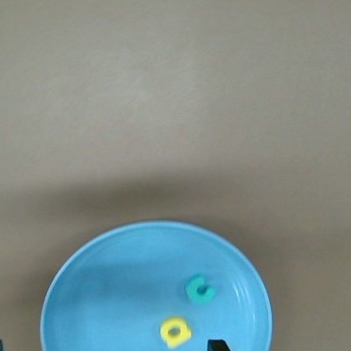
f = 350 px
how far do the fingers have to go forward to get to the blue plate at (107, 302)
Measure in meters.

0.141

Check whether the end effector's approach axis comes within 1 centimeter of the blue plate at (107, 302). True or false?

false

